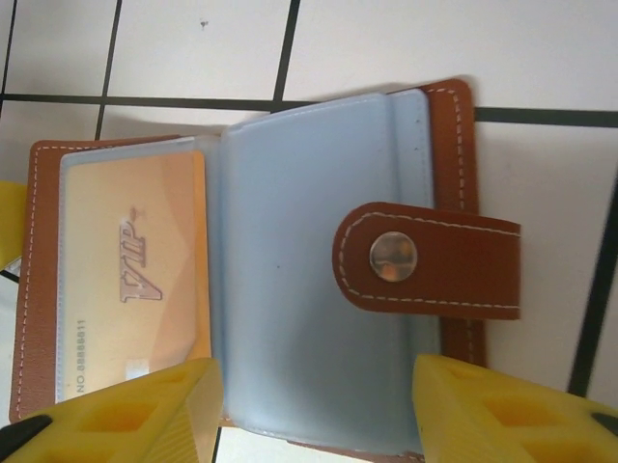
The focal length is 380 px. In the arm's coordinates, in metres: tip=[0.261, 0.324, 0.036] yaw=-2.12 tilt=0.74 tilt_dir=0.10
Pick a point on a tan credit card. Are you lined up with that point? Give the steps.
Tan credit card: pixel (133, 259)
Going straight down, the gripper lands at: (334, 367)
Gap right in the image: about -0.070 m
Gap up in the image: about 0.031 m
Image right, in the arm's axes = (cos(yaw), sin(yaw)) = (cos(-2.12), sin(-2.12)) = (-0.522, -0.853)
Image up, in the arm's axes = (-sin(yaw), cos(yaw)) = (0.853, -0.522)
Move = gap right * image right + gap up * image up = -0.070 * (-0.522, -0.853) + 0.031 * (0.853, -0.522) = (0.063, 0.044) m
Goal = tip + move = (0.261, 0.324) + (0.063, 0.044) = (0.324, 0.368) m
Distance to move = sqrt(0.063^2 + 0.044^2) = 0.077 m
Lined up (within 0.02 m)? 0.077 >= 0.02, so no
